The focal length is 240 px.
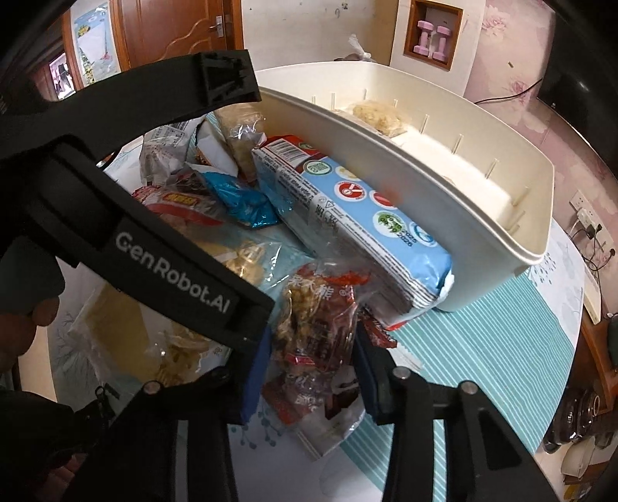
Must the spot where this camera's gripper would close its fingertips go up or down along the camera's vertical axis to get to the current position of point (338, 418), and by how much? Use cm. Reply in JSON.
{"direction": "down", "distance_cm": 4.2}

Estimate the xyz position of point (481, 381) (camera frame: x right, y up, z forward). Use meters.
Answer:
(0.121, -0.081, 0.119)

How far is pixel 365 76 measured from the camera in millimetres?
281

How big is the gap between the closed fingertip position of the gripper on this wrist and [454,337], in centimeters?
10.2

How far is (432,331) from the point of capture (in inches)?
5.57

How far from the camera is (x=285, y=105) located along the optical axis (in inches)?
5.74

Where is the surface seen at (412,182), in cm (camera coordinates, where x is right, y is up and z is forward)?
(5.1, 4.1, 10.3)

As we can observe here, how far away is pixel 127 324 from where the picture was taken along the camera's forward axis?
0.448 ft

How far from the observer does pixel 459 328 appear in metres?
0.14

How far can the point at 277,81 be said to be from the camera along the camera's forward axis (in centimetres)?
22.4

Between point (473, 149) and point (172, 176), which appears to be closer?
point (172, 176)

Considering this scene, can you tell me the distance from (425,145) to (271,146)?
238 millimetres

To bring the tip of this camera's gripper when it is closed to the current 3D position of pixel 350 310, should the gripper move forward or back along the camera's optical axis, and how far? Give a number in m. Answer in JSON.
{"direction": "back", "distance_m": 0.022}

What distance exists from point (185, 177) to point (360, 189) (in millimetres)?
158

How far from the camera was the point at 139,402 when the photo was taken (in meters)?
0.05

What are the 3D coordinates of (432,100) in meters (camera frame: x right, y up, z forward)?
(0.173, 0.235, 0.240)

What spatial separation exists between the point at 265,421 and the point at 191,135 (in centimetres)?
24.2

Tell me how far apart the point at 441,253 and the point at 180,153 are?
0.23 metres

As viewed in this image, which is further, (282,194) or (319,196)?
(282,194)

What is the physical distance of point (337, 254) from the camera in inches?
5.08

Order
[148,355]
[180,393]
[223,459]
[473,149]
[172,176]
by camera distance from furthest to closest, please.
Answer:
1. [473,149]
2. [172,176]
3. [148,355]
4. [180,393]
5. [223,459]

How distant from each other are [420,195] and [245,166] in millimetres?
142

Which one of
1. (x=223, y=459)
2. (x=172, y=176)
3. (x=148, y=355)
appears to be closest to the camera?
(x=223, y=459)

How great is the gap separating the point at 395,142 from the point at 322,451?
329mm

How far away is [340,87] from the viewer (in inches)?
11.07

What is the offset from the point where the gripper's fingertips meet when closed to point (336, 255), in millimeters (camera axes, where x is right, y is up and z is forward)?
(14, 42, 1)
